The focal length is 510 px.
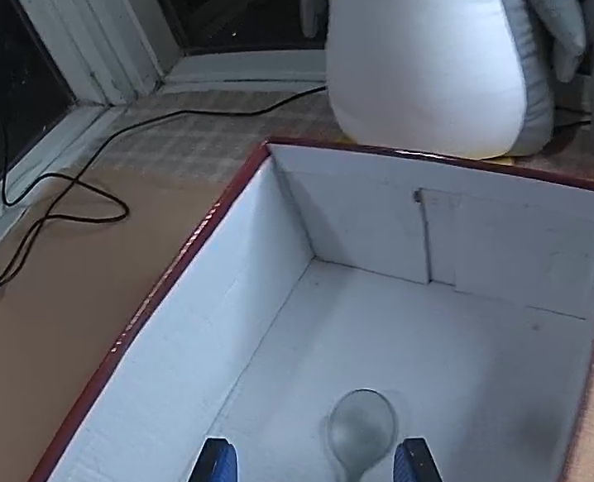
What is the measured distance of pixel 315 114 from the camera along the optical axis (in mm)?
484

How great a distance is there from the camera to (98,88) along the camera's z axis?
2.032ft

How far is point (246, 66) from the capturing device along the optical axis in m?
0.571

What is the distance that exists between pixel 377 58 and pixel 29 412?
357 millimetres

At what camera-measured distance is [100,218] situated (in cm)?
46.8

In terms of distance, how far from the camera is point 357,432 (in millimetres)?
255

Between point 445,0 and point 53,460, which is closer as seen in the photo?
point 53,460

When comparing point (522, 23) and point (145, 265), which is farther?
point (145, 265)

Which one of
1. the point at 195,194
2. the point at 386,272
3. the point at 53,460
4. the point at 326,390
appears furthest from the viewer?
the point at 195,194

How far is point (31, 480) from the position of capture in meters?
0.175

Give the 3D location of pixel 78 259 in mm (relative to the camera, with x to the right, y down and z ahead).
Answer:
(-199, 12, 437)

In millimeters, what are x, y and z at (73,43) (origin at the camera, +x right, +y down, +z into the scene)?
(-279, -258, 569)

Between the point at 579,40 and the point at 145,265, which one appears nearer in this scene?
the point at 579,40

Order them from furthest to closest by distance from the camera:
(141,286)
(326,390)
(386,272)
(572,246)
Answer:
1. (141,286)
2. (386,272)
3. (326,390)
4. (572,246)

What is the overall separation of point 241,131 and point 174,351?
304 mm

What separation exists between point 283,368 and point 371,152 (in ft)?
0.443

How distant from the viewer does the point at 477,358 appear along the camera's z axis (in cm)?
26.5

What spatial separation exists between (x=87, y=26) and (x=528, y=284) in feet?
1.867

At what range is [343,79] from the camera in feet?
1.223

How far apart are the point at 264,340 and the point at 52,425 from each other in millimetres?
168

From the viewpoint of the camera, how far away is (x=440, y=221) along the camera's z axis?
265 mm

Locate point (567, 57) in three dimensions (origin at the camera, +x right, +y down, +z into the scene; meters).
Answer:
(0.182, -0.134, 0.302)

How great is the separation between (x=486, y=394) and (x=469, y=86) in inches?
7.64
